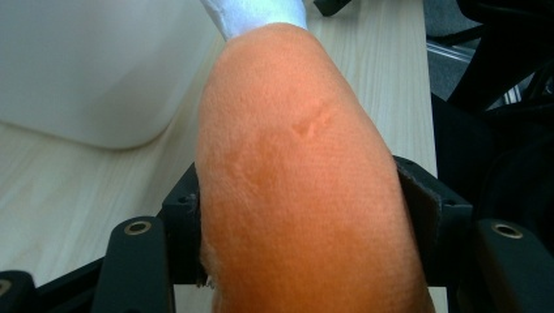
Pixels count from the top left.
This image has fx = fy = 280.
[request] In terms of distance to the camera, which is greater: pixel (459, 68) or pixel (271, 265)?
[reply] Pixel (459, 68).
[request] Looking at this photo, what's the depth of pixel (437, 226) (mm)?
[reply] ~67 mm.
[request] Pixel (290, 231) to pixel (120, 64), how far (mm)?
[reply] ~135 mm.
